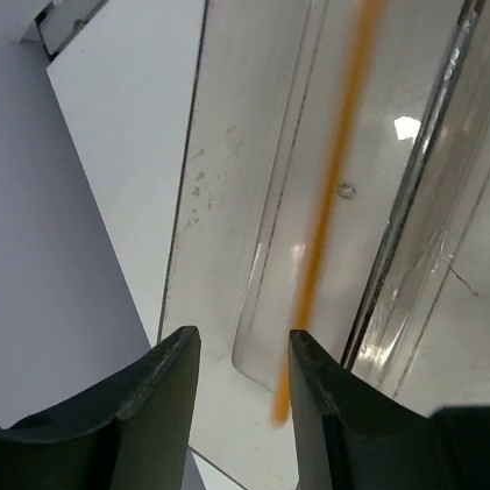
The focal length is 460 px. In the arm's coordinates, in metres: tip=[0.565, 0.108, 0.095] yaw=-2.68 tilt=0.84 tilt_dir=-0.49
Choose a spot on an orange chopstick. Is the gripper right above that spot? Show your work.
Orange chopstick: at (348, 113)
Where the gripper would land: (330, 295)
Gap right in the image ≈ 0.007 m
Gap up in the image ≈ 0.077 m
Image right, in the arm's axes = (cos(yaw), sin(yaw)) = (cos(-2.68), sin(-2.68)) = (-0.895, -0.445)
Image up, in the arm's axes = (-sin(yaw), cos(yaw)) = (0.445, -0.895)
Move = gap right × image right + gap up × image up = 0.007 × (-0.895, -0.445) + 0.077 × (0.445, -0.895) = (0.028, -0.072) m
Target = tip + move = (0.565, 0.108) + (0.028, -0.072) = (0.593, 0.036) m
Distance to move = √(0.028² + (-0.072)²) = 0.077 m
Lined up (within 0.02 m)? 0.077 ≥ 0.02, so no
